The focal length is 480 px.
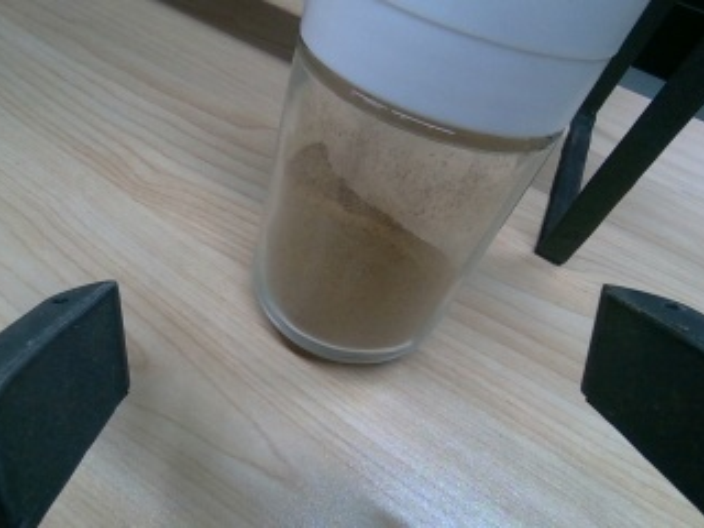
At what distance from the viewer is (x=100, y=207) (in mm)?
101

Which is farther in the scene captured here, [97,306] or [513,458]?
[513,458]

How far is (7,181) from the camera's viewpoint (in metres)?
0.098

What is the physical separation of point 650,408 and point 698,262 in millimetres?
132

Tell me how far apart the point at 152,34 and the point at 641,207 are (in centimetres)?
18.2

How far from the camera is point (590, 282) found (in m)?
0.134

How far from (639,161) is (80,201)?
0.412 ft

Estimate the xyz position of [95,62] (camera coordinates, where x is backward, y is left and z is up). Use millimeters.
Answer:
(-141, 79, 62)

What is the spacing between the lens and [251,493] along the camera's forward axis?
0.071 m

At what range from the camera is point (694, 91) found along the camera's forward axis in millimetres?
103

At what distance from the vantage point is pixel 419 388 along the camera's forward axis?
9.4 centimetres

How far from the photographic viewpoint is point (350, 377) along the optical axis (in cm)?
9.1

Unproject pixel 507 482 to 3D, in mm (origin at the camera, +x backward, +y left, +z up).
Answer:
(-86, -27, -38)

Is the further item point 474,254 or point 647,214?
point 647,214

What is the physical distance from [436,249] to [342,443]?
0.121 ft

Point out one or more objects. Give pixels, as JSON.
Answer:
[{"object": "glass spice jar", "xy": [375, 221]}]

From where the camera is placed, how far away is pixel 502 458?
8.8 cm
